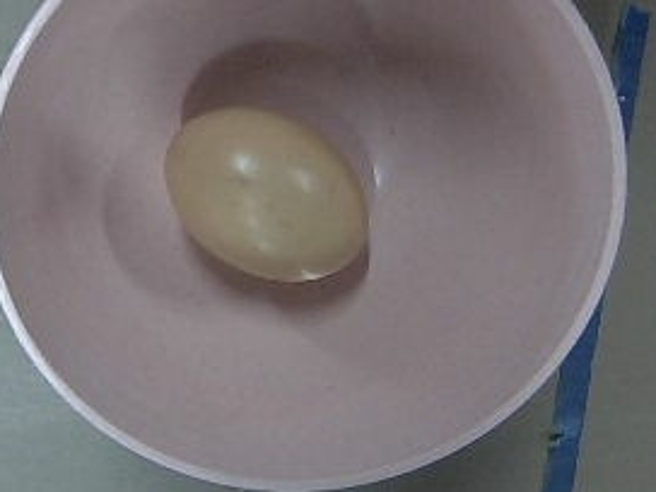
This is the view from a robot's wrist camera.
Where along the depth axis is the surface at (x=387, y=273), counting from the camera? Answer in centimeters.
about 31.9 cm
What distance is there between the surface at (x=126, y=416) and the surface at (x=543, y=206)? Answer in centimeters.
about 11.6 cm
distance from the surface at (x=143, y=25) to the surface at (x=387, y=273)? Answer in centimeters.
about 9.7 cm
